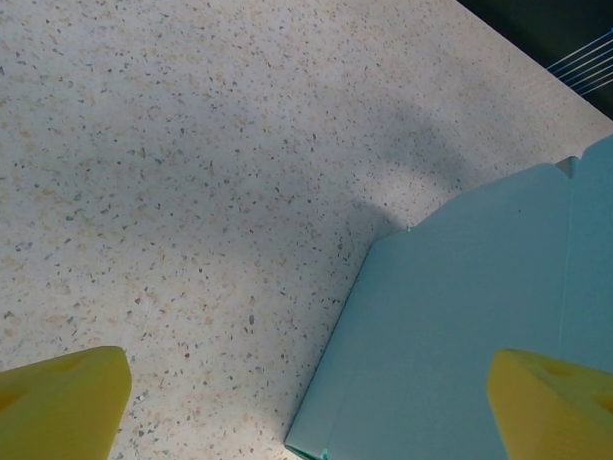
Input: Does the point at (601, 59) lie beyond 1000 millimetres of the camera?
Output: no
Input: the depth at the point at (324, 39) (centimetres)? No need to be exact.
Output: 32
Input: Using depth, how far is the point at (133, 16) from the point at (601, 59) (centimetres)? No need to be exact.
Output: 68
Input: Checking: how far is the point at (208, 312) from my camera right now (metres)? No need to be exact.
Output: 0.22
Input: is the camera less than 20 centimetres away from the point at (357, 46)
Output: no
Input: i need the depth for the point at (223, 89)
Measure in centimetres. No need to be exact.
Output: 26
